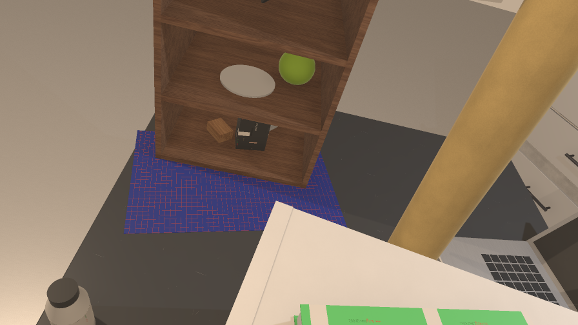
[request] Estimate the camera's range to point (182, 101). Measure in cm. Use a full sentence.
[reply] The depth of point (182, 101) is 63.2cm.
[request] how far the box at (251, 135) from the bottle at (68, 304)
Measure in cm. Use a full sentence.
[reply] A straight line from the box at (251, 135) to the bottle at (68, 304) would be 43.4cm long.
[request] Depth of the block at (219, 130) from the viewer? Measure in cm. Use a full sentence.
[reply] The block at (219, 130) sits 77.4cm from the camera.
[request] Depth of point (569, 231) from the viewer? Measure in cm. Use a full sentence.
[reply] Point (569, 231) is at a depth of 72.0cm.
[request] Can you tell if the bottle at (68, 304) is closer to the camera than the coaster at (247, 81)? Answer yes or no.
[reply] yes
[request] Looking at this photo, would you say point (420, 157) is nearer to the camera than the box at (251, 135)? Answer yes or no.
[reply] no
[request] Tell which is farther away: point (344, 103) or point (497, 200). Use a full sentence.
[reply] Out of point (344, 103) and point (497, 200), the one further from the camera is point (344, 103).
[request] Can you tell how far point (575, 3) is from the camera? Measure in cm. Use a full sentence.
[reply] The distance between the camera and point (575, 3) comes out to 23.1cm.
